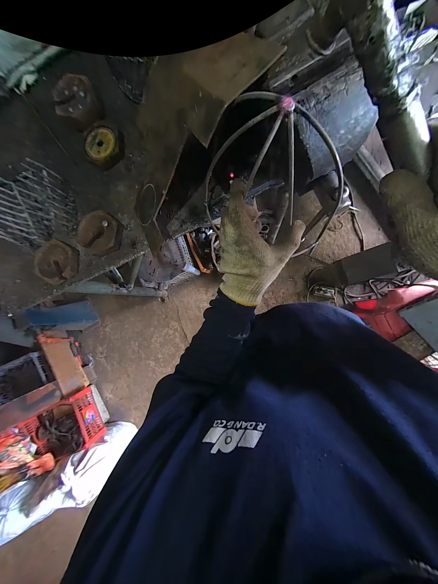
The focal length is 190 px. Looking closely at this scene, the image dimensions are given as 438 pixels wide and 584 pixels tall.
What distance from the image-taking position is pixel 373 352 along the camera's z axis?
221 mm

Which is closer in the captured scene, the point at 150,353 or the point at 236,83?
the point at 236,83

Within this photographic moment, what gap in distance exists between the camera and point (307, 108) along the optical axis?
205mm

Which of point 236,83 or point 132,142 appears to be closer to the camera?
point 236,83

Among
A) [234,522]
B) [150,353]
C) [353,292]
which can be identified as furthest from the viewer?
[150,353]

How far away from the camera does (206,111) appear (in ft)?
0.862

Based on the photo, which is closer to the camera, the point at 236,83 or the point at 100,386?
the point at 236,83

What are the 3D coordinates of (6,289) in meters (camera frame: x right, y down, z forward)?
(-0.580, -0.008, 0.528)

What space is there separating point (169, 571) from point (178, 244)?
1.220m

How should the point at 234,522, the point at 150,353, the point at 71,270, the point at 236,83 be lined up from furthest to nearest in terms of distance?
1. the point at 150,353
2. the point at 71,270
3. the point at 236,83
4. the point at 234,522

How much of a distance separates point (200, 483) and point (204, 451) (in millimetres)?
22

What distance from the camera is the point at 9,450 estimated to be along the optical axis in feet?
3.427

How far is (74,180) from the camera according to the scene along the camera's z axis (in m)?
0.504

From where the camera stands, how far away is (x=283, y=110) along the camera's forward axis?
0.670 ft

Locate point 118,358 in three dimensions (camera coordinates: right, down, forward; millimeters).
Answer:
(-768, 506, 1473)

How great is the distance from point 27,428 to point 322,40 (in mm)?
1941

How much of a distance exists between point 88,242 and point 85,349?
1370 millimetres

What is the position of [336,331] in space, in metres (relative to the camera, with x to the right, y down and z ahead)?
(0.159, 0.053, 0.263)

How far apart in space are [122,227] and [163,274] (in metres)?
0.736

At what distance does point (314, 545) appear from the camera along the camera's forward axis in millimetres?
104

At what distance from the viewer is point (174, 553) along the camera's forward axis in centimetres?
12.1

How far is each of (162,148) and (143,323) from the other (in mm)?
1271

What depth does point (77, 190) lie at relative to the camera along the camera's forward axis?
1.676 feet
